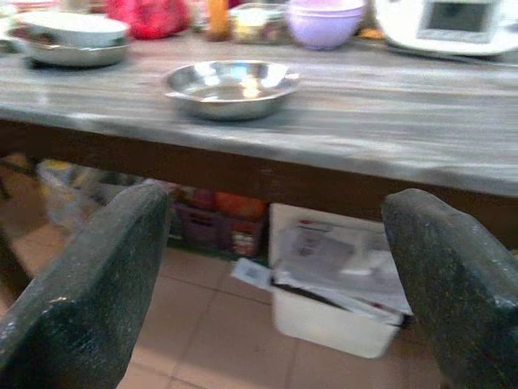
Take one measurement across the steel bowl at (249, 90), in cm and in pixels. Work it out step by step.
Physical size ≈ 14.3 cm
Edge pixels: (165, 90), (296, 90)
Apparent size = 296 - 165 = 131 px
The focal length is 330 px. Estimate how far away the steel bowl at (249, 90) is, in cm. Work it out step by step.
Depth = focal length · physical size / apparent size = 330 · 14.3 / 131 = 36.0 cm
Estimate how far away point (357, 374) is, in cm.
83.2
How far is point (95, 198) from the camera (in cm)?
104.2
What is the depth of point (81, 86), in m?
0.425
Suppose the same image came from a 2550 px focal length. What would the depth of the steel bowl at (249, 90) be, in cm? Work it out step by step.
Depth = focal length · physical size / apparent size = 2550 · 14.3 / 131 = 278.4 cm
